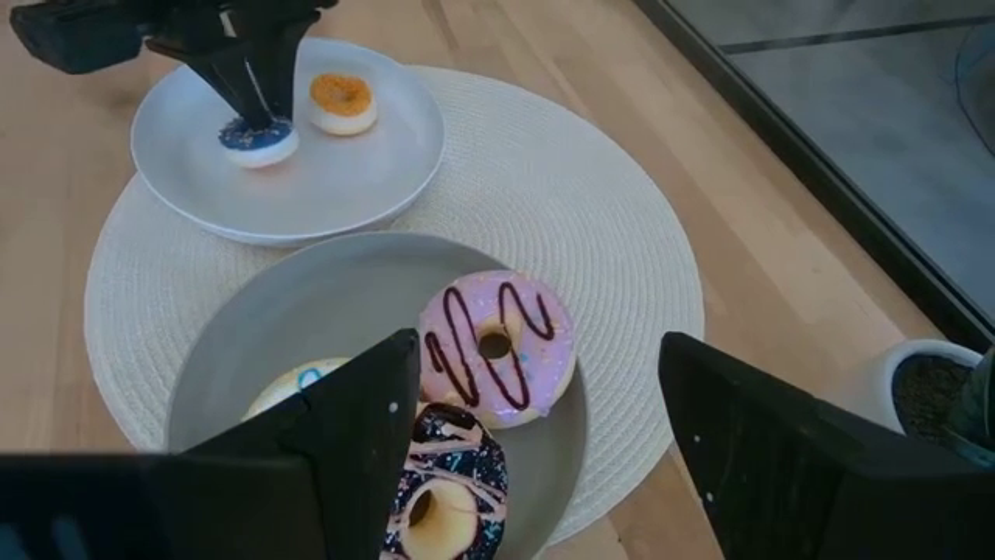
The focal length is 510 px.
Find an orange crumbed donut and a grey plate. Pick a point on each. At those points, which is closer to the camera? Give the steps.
Orange crumbed donut: at (339, 92), depth ~ 35.3 cm
Grey plate: at (347, 290), depth ~ 28.0 cm
Depths: 28.0 < 35.3
Answer: grey plate
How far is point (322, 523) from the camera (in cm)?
6.2
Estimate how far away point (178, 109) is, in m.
0.339
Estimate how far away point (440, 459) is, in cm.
18.9
